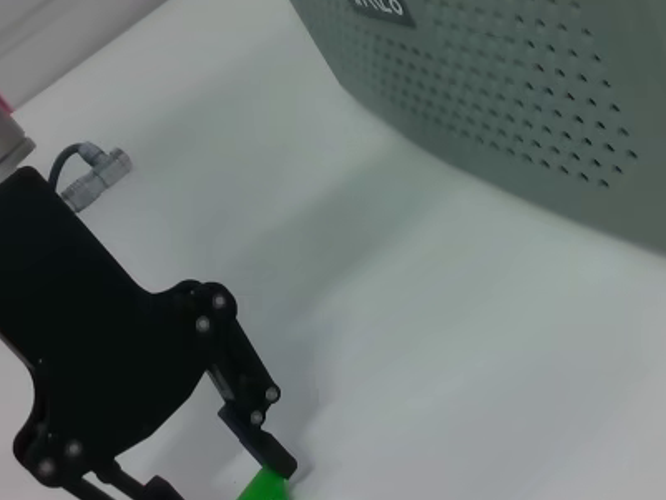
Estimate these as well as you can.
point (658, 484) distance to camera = 32.1 cm.
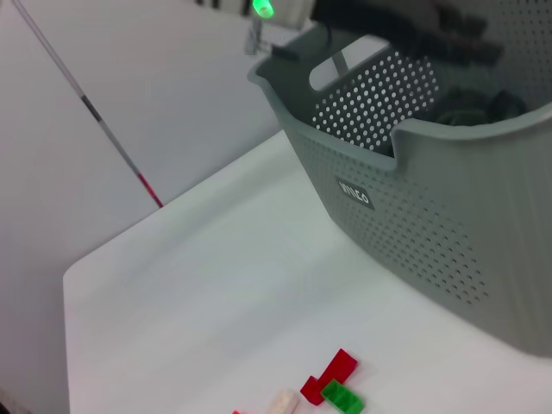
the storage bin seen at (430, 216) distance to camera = 34.7 cm.
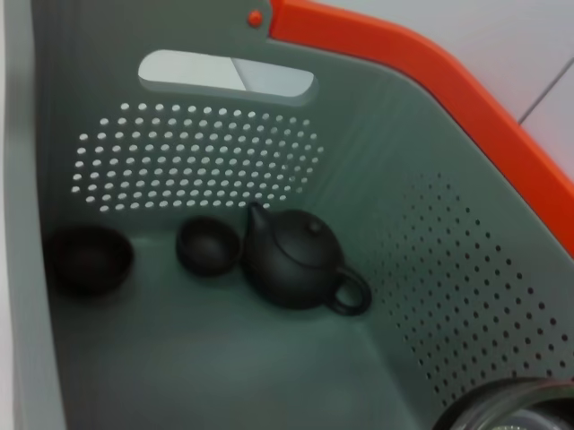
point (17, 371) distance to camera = 15.7 cm.
